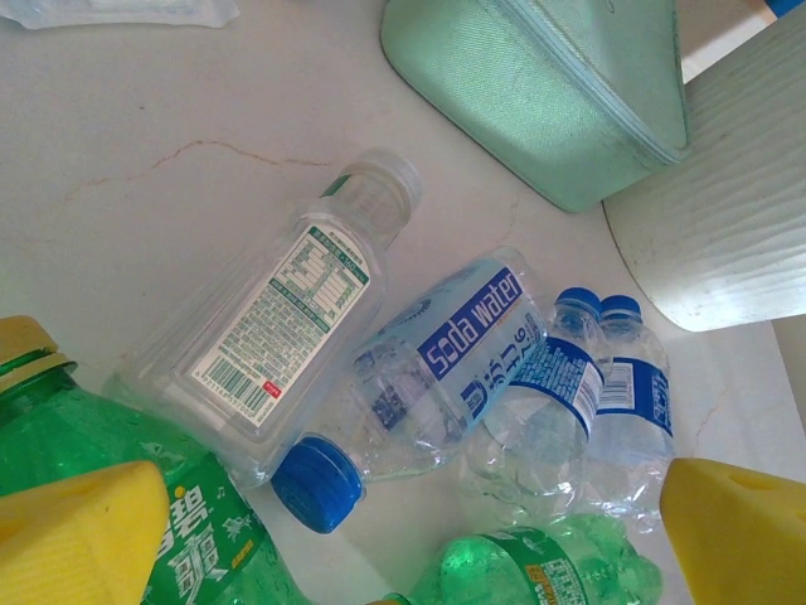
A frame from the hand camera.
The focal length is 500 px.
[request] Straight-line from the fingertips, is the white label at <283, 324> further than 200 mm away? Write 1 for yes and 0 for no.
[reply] 0
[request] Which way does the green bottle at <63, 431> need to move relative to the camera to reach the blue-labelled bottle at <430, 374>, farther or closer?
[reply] Farther
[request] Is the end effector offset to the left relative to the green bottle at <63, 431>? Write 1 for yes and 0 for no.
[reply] 0
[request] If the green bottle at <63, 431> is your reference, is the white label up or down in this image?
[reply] Up
